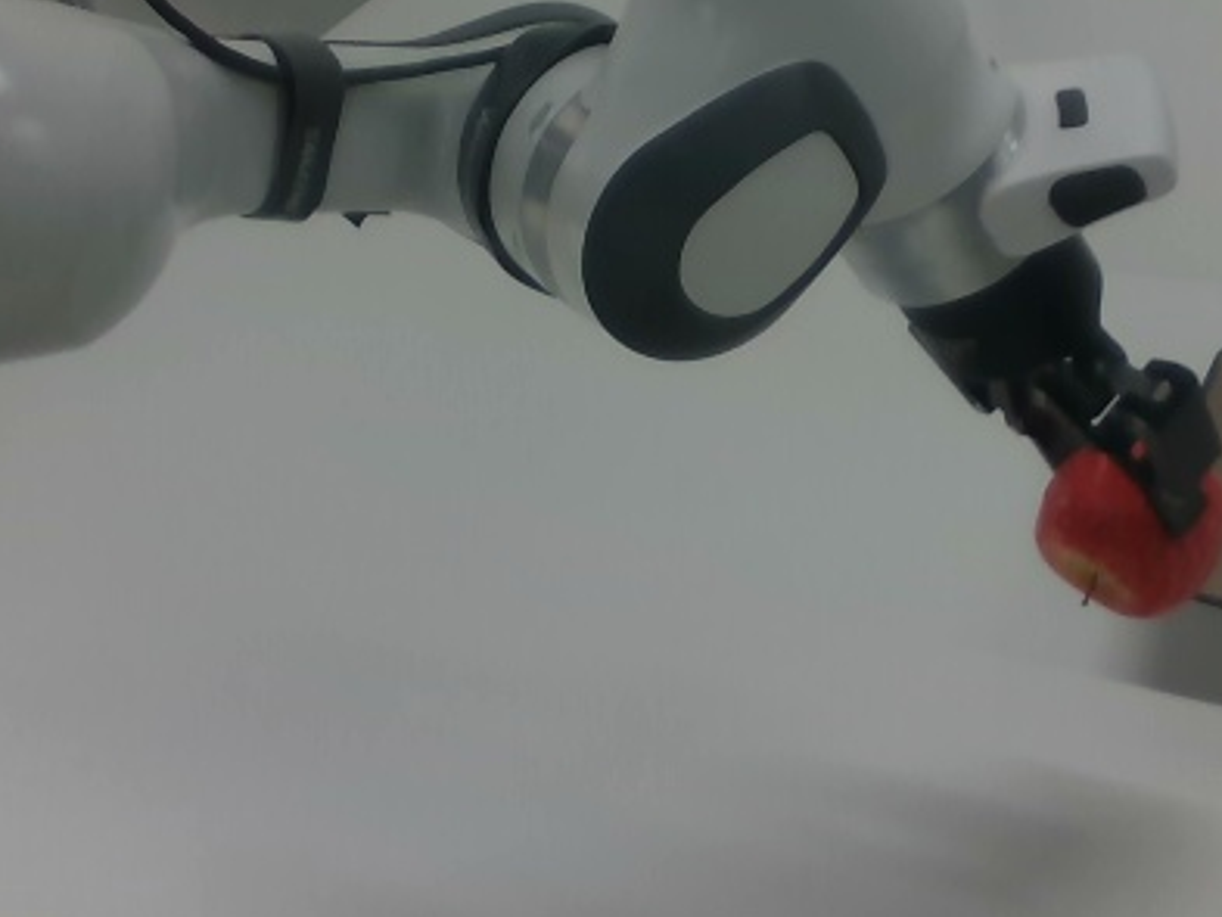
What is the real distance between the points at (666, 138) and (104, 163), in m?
0.181
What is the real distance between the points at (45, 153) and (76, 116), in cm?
1.4
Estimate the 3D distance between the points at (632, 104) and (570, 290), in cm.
6.6
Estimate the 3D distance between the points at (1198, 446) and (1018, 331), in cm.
10.0
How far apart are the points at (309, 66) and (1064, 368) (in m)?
0.310
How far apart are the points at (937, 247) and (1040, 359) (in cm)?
7.7
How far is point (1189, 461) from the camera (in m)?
0.747
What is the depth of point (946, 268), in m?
0.681
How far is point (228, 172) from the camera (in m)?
0.639
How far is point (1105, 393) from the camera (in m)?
0.731
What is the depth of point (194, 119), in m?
0.595
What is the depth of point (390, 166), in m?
0.682
